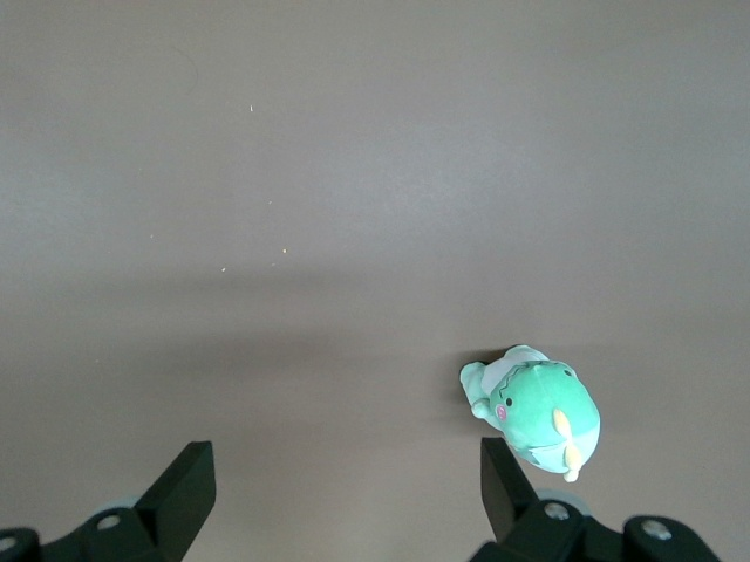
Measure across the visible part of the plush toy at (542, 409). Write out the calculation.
Physical size: about 15.0 cm
Edges: (491, 364), (592, 452)
Apparent size = sqrt((592 - 491)^2 + (452 - 364)^2) = 134 px
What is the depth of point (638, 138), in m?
0.582
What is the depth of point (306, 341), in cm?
59.8
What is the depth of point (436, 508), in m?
0.640
